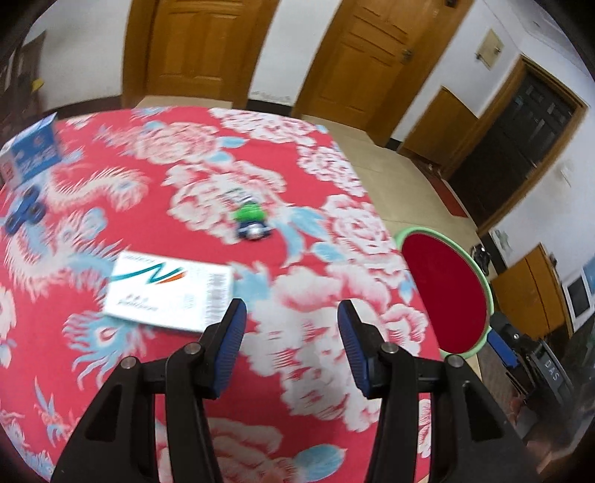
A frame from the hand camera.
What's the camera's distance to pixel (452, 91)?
approx. 1383 millimeters
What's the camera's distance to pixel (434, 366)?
approx. 67 millimeters
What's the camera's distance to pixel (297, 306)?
approx. 178 millimeters
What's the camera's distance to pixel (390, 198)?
approx. 1429 millimeters
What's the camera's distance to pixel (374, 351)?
approx. 77 millimeters
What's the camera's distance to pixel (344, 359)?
approx. 163 millimeters
